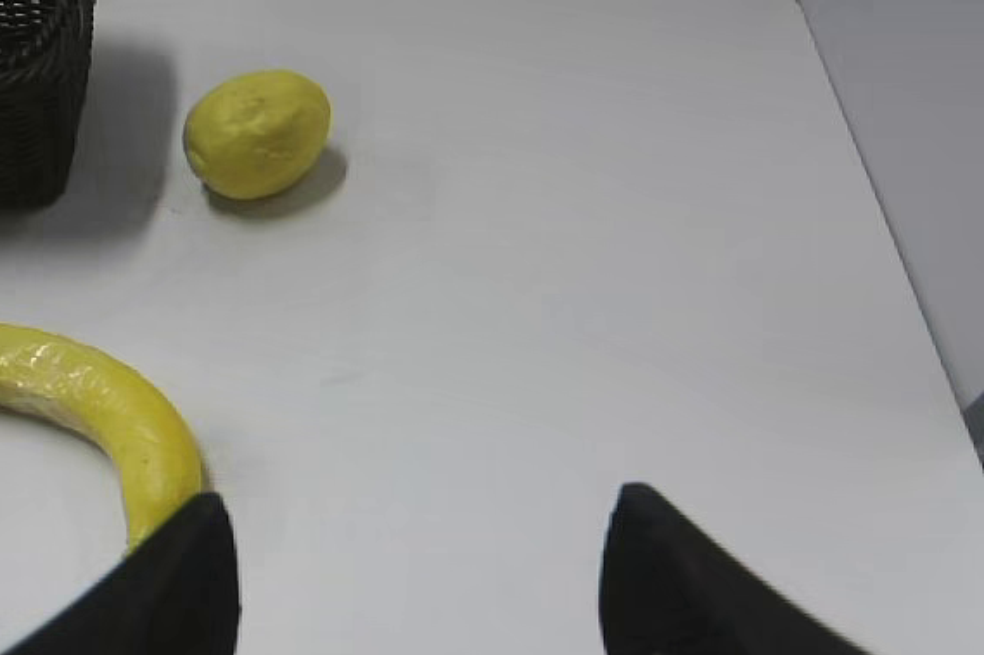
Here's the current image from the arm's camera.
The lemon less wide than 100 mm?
yes
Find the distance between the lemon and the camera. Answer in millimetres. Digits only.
423
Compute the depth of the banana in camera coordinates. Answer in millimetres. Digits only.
341
